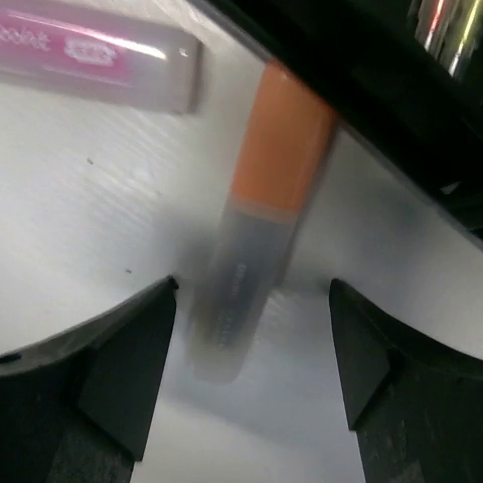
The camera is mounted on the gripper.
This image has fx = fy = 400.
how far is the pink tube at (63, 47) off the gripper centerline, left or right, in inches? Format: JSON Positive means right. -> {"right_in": -2.0}
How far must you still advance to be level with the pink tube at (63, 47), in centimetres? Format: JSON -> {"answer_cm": 2.7}
